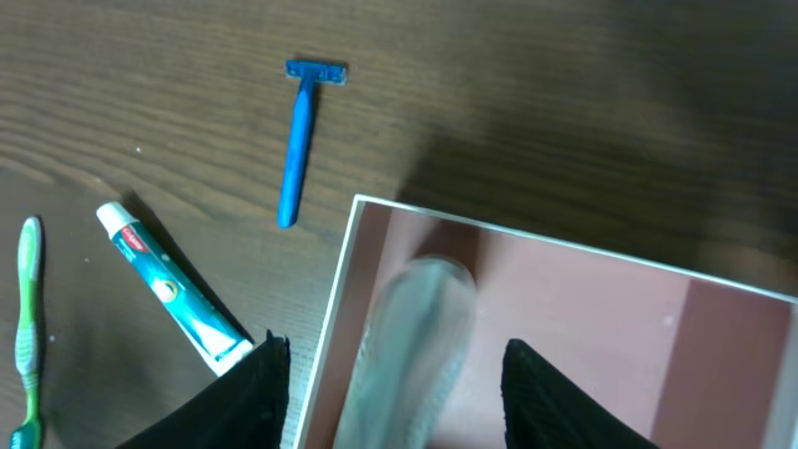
Input: If only the gripper can move, must it move right to line up with the toothpaste tube at pixel [220, 343]?
Output: nope
Input: To reach the green toothbrush at pixel [29, 373], which way would the toothpaste tube at pixel [220, 343] need to slide across the image, right or left?
Output: left
Input: Getting the blue razor at pixel [314, 72] to the green toothbrush at pixel [29, 373] means moving it which way on screen, right or left?
Output: left
Input: To bring the blue razor at pixel [314, 72] over to the green toothbrush at pixel [29, 373], does the robot need to move it down or up in the image?
Output: down
Input: To drag the toothpaste tube at pixel [220, 343] across to the blue razor at pixel [314, 72], does it go up or down in the image?
Output: up
Input: Would the gripper's fingertips be past the blue razor at pixel [314, 72] after a 9 cm push forward?
Output: nope
